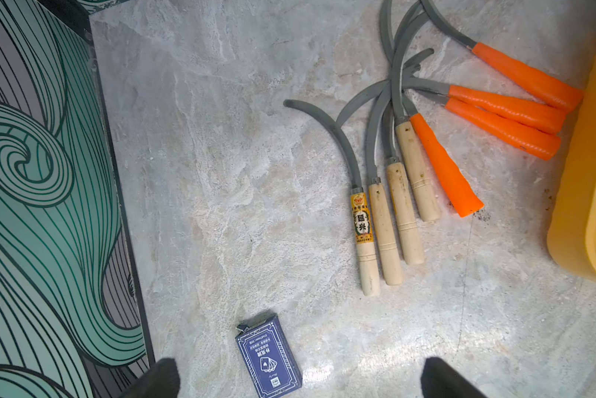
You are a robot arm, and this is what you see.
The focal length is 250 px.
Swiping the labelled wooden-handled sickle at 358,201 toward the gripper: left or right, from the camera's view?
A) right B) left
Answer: B
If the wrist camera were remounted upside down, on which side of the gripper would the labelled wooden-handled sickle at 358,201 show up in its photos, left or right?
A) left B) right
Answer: A
